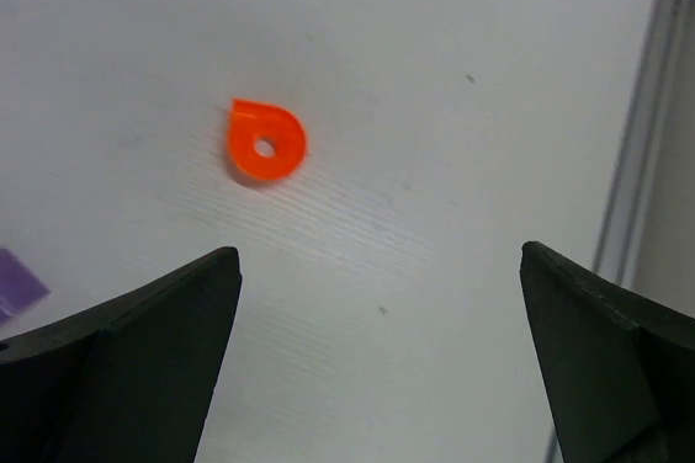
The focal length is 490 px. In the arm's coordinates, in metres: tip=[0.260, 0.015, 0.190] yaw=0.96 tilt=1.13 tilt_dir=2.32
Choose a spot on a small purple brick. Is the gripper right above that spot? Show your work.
Small purple brick: at (22, 288)
Where the gripper would land: (279, 278)
Offset right in the picture ≈ -0.128 m
Offset up in the picture ≈ -0.007 m
Picture right, in the arm's axes = (cos(yaw), sin(yaw)) = (cos(0.96), sin(0.96)) = (0.574, 0.819)
Picture up, in the arm's axes = (-sin(yaw), cos(yaw)) = (-0.819, 0.574)
Move = offset right * picture right + offset up * picture up = -0.128 * (0.574, 0.819) + (-0.007) * (-0.819, 0.574) = (-0.068, -0.109) m
New position = tip + move = (0.260, 0.015) + (-0.068, -0.109) = (0.192, -0.094) m
Distance to move = sqrt((-0.068)^2 + (-0.109)^2) = 0.128 m
Lined up (within 0.02 m)? 0.128 >= 0.02, so no
